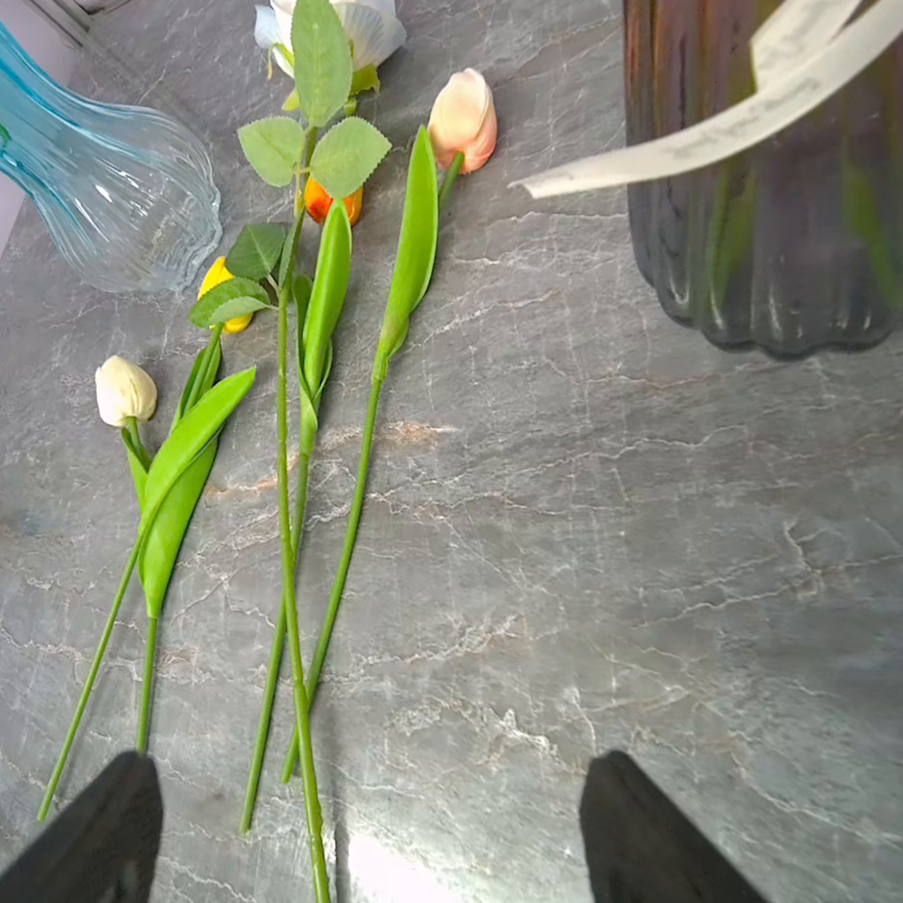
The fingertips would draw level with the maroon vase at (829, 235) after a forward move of 10 cm.
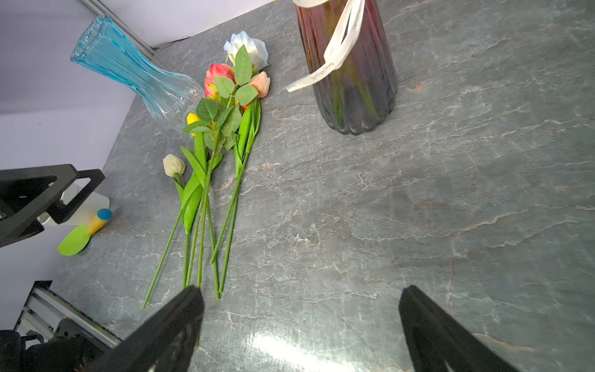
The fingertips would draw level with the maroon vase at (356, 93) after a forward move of 18 cm.
